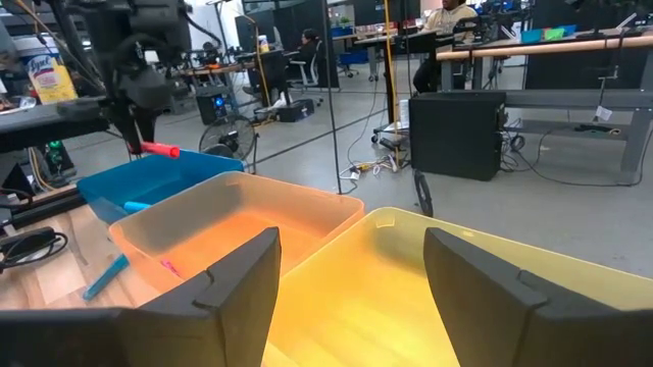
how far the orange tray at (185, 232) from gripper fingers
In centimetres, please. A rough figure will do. Approximately 41 cm.
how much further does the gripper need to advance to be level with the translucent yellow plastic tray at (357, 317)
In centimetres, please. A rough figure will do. Roughly 14 cm ahead of the tips.
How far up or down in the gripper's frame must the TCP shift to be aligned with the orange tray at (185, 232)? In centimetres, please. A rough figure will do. The gripper should go 17 cm down.
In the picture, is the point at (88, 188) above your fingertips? Yes.
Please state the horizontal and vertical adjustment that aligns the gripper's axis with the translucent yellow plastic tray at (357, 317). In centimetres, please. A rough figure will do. About 2 cm right and 16 cm down.
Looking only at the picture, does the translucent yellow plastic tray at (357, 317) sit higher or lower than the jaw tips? In the picture, the translucent yellow plastic tray at (357, 317) appears lower than the jaw tips.
